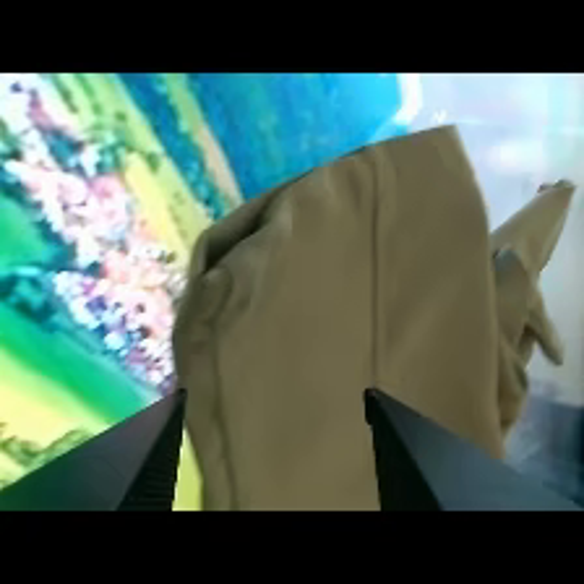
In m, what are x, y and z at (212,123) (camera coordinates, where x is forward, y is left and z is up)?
(0.198, 0.019, 0.057)

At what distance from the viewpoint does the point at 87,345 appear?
0.174 meters

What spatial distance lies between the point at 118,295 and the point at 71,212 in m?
0.029

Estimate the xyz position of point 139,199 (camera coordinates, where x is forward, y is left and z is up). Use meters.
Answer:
(0.180, 0.038, 0.030)

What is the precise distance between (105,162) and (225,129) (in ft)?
0.162

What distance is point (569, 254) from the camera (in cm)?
58.4

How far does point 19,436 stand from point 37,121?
79 millimetres

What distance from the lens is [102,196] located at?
0.169m

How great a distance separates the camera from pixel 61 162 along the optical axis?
15.7 cm

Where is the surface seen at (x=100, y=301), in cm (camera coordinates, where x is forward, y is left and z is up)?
(17.5, 4.8, 0.0)

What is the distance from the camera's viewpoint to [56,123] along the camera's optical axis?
15.4cm

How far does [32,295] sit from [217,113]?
0.084 metres

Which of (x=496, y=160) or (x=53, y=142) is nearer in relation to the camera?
(x=53, y=142)

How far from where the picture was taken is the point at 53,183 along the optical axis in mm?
156

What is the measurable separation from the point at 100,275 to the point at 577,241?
545mm

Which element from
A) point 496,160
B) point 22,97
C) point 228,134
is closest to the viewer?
point 22,97

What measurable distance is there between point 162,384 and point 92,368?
0.096 feet

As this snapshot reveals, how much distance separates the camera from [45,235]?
15.7 centimetres

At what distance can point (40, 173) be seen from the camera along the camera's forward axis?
0.153 meters

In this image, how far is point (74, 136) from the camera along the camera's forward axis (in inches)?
6.26

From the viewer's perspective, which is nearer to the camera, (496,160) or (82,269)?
(82,269)

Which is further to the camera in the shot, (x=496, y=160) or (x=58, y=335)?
(x=496, y=160)

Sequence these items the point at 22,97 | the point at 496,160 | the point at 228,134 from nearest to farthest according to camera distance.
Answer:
1. the point at 22,97
2. the point at 228,134
3. the point at 496,160
